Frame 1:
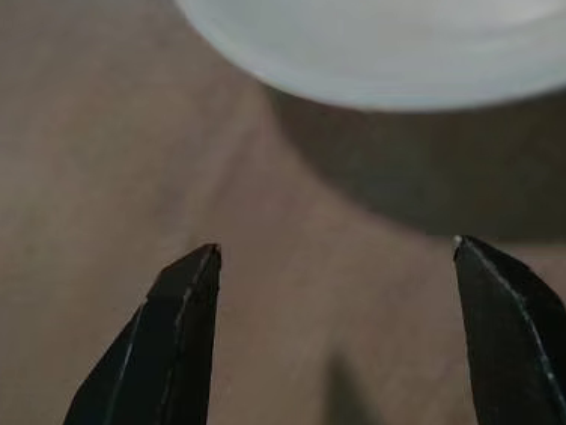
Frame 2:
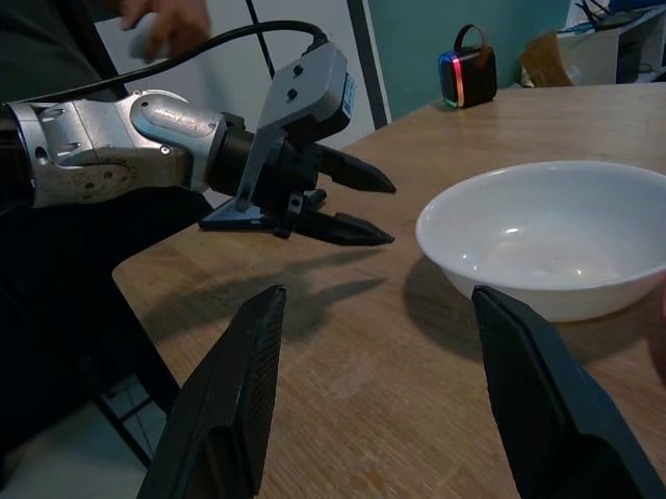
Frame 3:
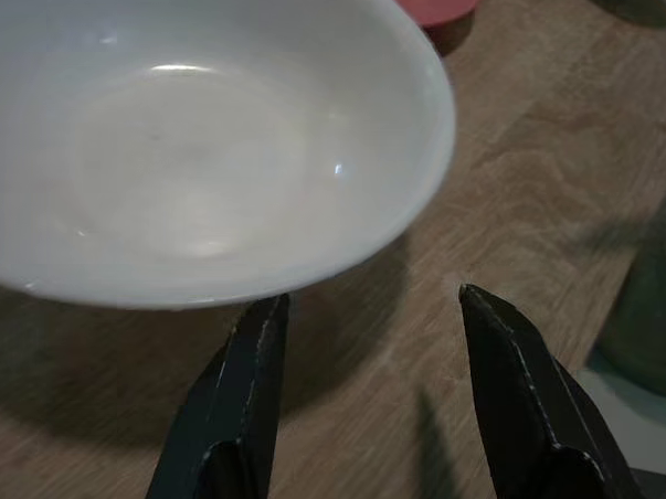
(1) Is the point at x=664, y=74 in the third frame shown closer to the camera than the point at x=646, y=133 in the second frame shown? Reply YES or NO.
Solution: YES.
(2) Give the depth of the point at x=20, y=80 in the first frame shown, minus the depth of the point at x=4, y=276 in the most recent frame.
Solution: 169 mm.
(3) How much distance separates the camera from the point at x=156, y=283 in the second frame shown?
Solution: ~419 mm.
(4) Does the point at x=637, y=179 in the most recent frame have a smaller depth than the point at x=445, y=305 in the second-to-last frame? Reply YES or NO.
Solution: YES.
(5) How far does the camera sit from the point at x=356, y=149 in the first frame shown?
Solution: ~157 mm.
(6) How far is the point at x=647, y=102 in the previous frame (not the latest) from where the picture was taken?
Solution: ~468 mm.
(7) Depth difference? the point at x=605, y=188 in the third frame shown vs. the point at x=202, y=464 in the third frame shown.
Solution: ~145 mm.
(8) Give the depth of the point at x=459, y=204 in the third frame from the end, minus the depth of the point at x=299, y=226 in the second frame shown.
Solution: -132 mm.
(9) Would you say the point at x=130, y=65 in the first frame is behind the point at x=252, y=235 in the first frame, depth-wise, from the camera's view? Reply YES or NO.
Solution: YES.
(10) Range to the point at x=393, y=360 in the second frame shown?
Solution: ~241 mm.
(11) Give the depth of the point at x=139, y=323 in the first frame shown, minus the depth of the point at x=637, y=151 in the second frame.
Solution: -294 mm.
